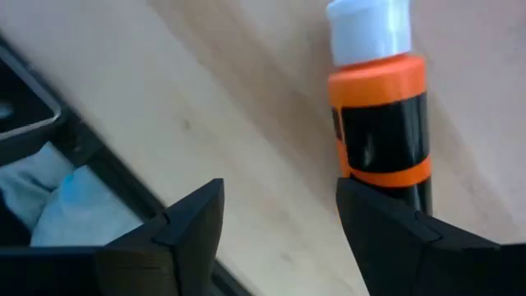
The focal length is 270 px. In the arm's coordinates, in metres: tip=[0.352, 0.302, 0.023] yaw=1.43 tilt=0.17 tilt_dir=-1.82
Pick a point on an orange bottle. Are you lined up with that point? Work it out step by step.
Orange bottle: at (376, 83)
Where the gripper would land: (291, 166)
Gap right in the image ≈ 0.027 m
Gap up in the image ≈ 0.044 m
Image right, in the arm's axes = (cos(yaw), sin(yaw)) = (cos(1.43), sin(1.43)) = (0.140, 0.990)
Image up, in the arm's axes = (-sin(yaw), cos(yaw)) = (-0.990, 0.140)
Move = gap right × image right + gap up × image up = 0.027 × (0.140, 0.990) + 0.044 × (-0.990, 0.140) = (-0.040, 0.033) m
New position = tip + move = (0.352, 0.302) + (-0.040, 0.033) = (0.312, 0.335) m
Distance to move = √((-0.040)² + 0.033²) = 0.052 m
Lined up (within 0.02 m)? 0.052 ≥ 0.02, so no
